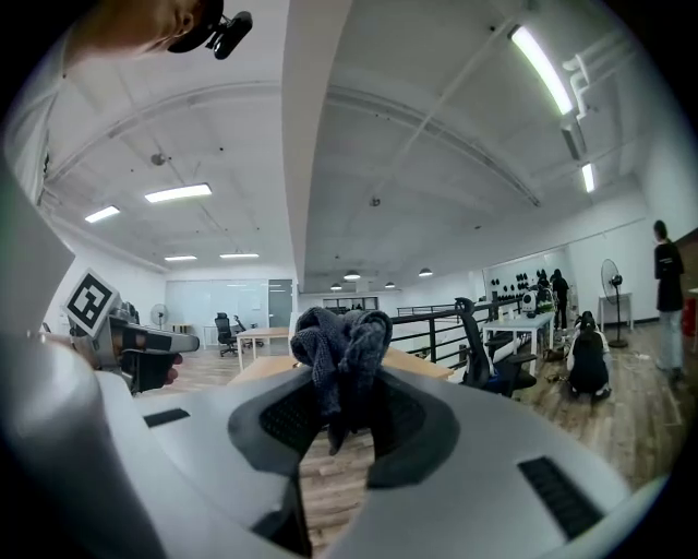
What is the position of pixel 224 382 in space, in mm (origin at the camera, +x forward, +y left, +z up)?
(2139, 2075, -1657)

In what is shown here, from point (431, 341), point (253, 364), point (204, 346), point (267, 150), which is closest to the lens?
point (253, 364)

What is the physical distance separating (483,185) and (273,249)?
6453mm

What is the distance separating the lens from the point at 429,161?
2.301 meters

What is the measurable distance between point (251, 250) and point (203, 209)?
2561 mm

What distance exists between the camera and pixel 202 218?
3358mm

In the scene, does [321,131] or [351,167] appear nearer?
[321,131]

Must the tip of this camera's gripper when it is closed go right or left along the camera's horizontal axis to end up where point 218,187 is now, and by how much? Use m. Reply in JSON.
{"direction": "left", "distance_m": 2.599}

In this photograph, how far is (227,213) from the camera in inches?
134.97

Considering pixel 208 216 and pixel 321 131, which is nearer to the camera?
pixel 321 131

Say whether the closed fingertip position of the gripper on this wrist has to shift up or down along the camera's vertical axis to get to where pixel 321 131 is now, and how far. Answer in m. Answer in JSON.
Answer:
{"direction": "up", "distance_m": 2.160}

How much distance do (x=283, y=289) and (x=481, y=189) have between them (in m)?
6.389

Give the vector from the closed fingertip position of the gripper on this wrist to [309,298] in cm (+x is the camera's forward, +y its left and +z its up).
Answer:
(783.5, 189.2, -67.4)

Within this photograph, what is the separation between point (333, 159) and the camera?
2325 mm

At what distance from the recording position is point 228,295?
4.904 m

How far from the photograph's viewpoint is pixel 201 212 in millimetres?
3109

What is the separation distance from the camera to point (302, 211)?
5.224 ft

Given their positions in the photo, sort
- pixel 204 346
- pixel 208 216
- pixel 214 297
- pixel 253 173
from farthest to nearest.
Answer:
1. pixel 214 297
2. pixel 204 346
3. pixel 208 216
4. pixel 253 173

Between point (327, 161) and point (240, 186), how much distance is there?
1.862m

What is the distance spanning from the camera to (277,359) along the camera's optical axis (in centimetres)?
119.4

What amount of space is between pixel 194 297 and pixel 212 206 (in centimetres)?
337.5

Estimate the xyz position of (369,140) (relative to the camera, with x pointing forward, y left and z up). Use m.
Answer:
(1.985, -0.313, 2.123)

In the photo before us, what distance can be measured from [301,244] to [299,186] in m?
1.265

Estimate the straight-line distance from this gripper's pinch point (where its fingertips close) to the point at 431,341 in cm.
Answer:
205.2

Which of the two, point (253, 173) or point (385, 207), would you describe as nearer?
point (253, 173)

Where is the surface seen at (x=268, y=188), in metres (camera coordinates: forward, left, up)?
(2.947, 1.633, 1.971)

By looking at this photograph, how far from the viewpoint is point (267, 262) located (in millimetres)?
5544
